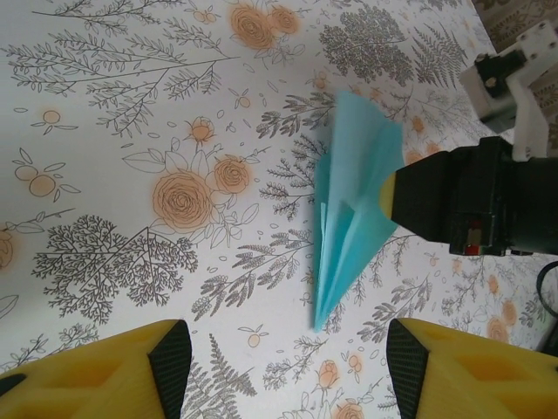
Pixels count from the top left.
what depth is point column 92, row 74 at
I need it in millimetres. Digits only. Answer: 215
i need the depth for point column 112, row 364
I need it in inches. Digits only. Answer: 2.8
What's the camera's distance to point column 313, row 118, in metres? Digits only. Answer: 0.306
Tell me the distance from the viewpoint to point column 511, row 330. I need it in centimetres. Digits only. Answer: 38.2
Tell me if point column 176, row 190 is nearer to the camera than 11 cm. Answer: no
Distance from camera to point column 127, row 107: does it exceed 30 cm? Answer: no
